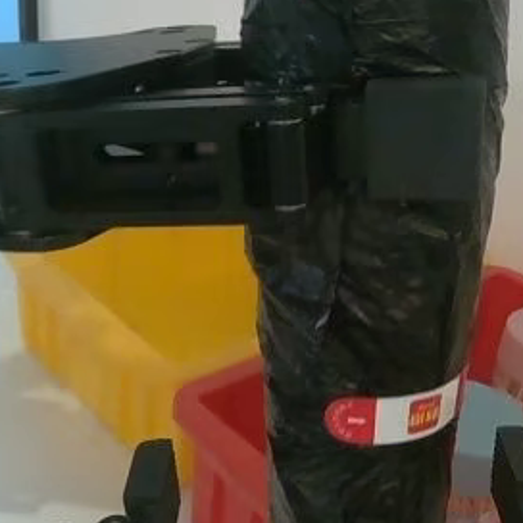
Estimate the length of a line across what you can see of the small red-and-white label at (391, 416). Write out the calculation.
Physical span ≈ 2.6 cm
Opposite edges: (327, 429), (459, 404)
Span in pixels = sqrt((459 - 327)^2 + (429 - 404)^2) = 134 px
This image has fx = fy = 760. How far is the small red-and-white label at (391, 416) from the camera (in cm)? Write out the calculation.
Distance from the camera = focal length * physical span / span in pixels = 760 * 2.6 / 134 = 14.7 cm
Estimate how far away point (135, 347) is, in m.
0.331
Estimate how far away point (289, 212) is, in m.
0.115
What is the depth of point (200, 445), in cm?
28.5
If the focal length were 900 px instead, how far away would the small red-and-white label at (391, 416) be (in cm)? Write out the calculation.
Distance from the camera = focal length * physical span / span in pixels = 900 * 2.6 / 134 = 17.5 cm
